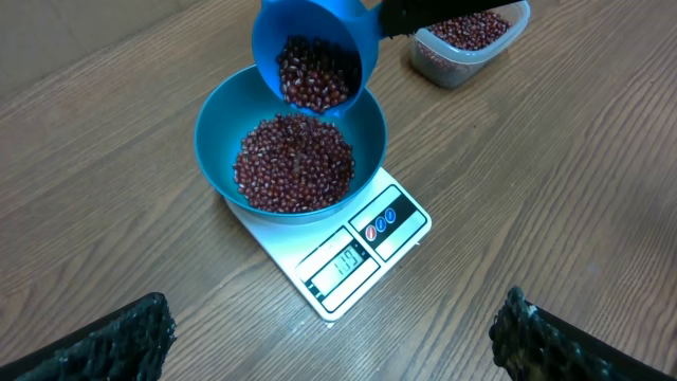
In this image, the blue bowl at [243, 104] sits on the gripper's left.
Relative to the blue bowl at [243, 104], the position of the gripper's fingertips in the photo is lower.
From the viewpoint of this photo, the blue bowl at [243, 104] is 34.6 centimetres away.
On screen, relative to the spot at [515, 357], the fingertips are higher.
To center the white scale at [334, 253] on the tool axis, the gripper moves 0.5 centimetres left and 13.1 centimetres down.
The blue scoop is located 18.7 centimetres from the end effector's fingertips.
